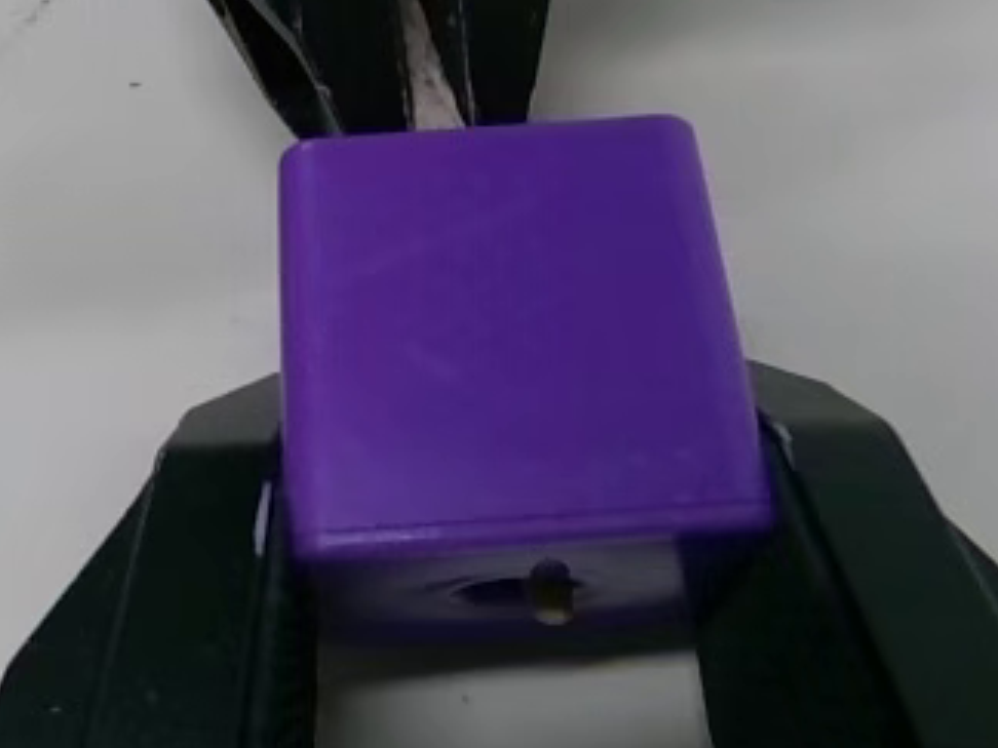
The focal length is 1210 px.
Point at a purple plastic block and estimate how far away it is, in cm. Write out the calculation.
Pixel: (515, 386)
Edges: (284, 394), (742, 362)
Apparent size = sqrt((742 - 284)^2 + (394 - 362)^2) = 459 px
Physical size ≈ 2.8 cm
Distance from the camera = focal length * physical size / apparent size = 1210 * 2.8 / 459 = 7.4 cm
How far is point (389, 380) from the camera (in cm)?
7.4
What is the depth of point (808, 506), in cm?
6.9
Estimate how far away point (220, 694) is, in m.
0.061
